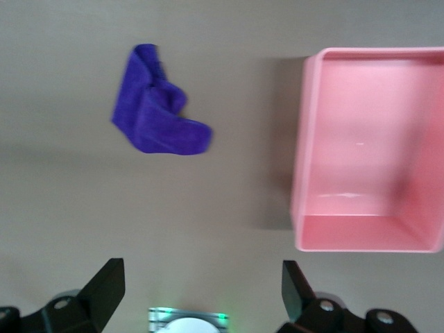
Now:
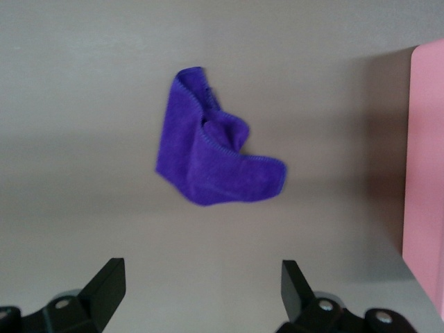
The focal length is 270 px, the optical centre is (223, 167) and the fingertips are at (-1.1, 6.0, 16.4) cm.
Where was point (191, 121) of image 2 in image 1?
[142, 85]
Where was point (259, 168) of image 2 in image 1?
[190, 129]
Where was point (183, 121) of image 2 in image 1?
[136, 84]
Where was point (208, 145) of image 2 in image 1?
[151, 105]
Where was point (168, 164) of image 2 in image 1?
[122, 116]
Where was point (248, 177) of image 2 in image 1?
[182, 135]
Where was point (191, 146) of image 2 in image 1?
[139, 105]
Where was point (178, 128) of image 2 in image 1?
[132, 89]
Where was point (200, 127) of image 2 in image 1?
[147, 91]
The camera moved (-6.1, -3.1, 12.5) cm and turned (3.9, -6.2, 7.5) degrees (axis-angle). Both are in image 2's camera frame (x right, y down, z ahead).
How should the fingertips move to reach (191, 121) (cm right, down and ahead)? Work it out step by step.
Same point in image 1: (142, 85)
Lens distortion: small, but the shift is too small to rely on once the turn is undone
Estimated depth: about 33.9 cm
Right of the camera = (x - centre x) * depth / focal length = (191 - 223) * 33.9 / 270 = -4.0 cm
Down from the camera = (y - centre y) * depth / focal length = (121 - 167) * 33.9 / 270 = -5.8 cm
From the fingertips = (right, down, depth) - fingertips = (-4.0, -5.8, 33.9) - (-1.1, 6.0, 16.4) = (-2.9, -11.8, 17.5) cm
Between the fingers? no
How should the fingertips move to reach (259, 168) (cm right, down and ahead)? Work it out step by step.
Same point in image 1: (190, 129)
Lens distortion: small
Corrected for the turn = (190, 129) rotated by (-3.9, 6.2, -7.5) degrees = (216, 150)
Parallax in x = 216 - 259 = -43 px
Pixels from centre = 216 - 223 = -7 px
Depth = (focal length * move right - pixels from centre * move ahead) / parallax = (270 * (-6.1) - (-7) * 12.5) / (-43) = (-1647 - (-87.5)) / (-43) = -1559.5 / (-43) = 36.3 cm
Right of the camera = (x - centre x) * depth / focal length = (259 - 223) * 36.3 / 270 = 4.8 cm
Down from the camera = (y - centre y) * depth / focal length = (168 - 167) * 36.3 / 270 = 0.1 cm
From the fingertips = (right, down, depth) - fingertips = (4.8, 0.1, 36.3) - (-1.1, 6.0, 16.4) = (5.9, -5.9, 19.9) cm
Between the fingers? no
